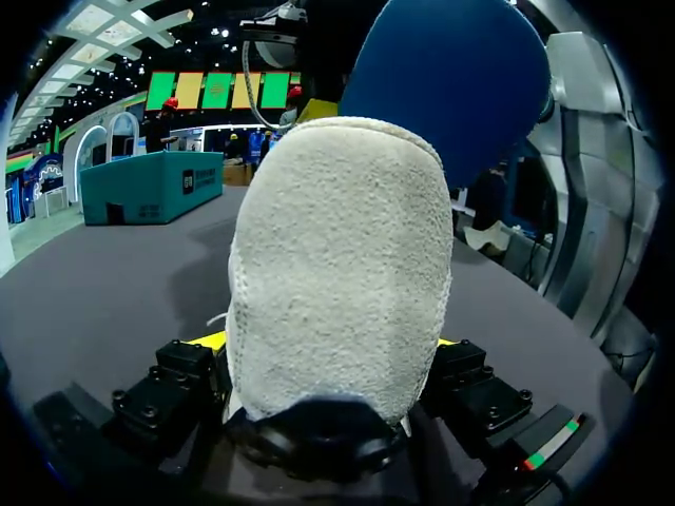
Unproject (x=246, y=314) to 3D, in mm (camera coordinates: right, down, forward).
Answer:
(-21, 15, 51)

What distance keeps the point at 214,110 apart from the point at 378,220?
580.4 cm

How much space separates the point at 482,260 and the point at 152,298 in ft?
1.554

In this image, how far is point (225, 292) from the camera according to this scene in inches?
7.33

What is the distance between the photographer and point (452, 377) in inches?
2.37

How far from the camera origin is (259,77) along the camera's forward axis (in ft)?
12.762

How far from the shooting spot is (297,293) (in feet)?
0.161

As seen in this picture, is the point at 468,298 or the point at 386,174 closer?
the point at 386,174

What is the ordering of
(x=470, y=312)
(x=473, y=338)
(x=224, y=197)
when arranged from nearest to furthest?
(x=473, y=338)
(x=470, y=312)
(x=224, y=197)

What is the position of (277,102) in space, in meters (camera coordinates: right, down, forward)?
(-1.204, -3.464, 4.231)

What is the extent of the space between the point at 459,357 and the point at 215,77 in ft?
20.154

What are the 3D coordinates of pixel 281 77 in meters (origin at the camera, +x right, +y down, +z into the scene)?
(-1.153, -4.131, 3.986)

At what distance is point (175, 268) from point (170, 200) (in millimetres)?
226

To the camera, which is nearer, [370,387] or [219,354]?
[370,387]

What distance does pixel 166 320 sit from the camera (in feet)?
0.441

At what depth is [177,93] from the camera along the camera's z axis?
339.8 cm

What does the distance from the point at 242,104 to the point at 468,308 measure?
5672 mm

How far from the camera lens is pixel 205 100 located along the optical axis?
3.758 m

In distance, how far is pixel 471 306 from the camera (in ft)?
0.650

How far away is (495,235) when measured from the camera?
1784 millimetres

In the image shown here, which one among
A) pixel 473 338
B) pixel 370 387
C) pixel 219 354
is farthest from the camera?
pixel 473 338

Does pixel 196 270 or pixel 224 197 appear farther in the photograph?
pixel 224 197

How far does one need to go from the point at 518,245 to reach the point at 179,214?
135.5 centimetres
